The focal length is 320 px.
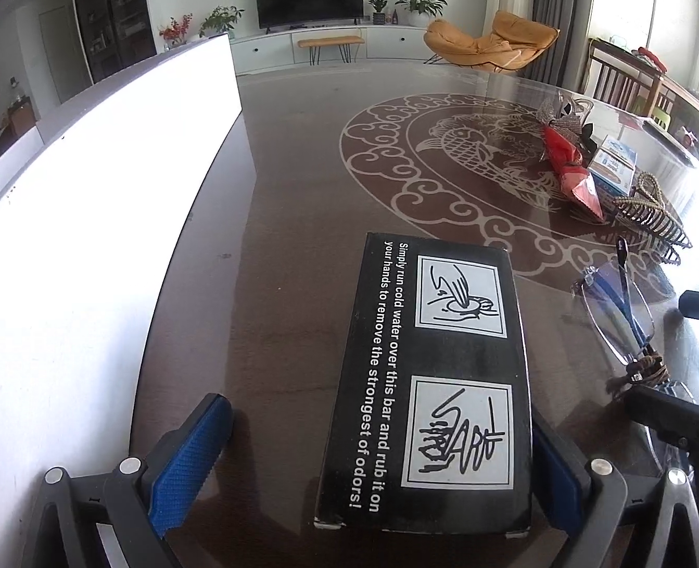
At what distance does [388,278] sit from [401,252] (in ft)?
0.045

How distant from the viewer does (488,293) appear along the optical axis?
10.4cm

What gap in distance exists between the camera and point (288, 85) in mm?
385

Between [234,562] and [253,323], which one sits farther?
[253,323]

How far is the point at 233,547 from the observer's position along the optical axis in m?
0.079

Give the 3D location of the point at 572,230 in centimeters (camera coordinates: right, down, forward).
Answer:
(14.7, -3.8, 17.5)

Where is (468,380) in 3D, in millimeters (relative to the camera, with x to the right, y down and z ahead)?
(34, 27, 84)

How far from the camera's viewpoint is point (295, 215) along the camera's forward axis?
18.7 centimetres

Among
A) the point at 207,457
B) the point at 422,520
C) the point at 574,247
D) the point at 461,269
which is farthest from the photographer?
the point at 574,247

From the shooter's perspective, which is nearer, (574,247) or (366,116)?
(574,247)

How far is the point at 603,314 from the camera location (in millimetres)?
133

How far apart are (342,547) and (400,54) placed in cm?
292.5

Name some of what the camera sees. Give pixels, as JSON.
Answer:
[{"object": "dark glass table", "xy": [294, 204]}]

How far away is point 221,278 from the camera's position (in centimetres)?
15.8

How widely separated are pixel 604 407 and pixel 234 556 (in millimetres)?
163

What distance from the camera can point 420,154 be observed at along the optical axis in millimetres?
231

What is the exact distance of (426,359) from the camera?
0.089 metres

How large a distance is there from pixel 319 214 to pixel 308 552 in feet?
0.553
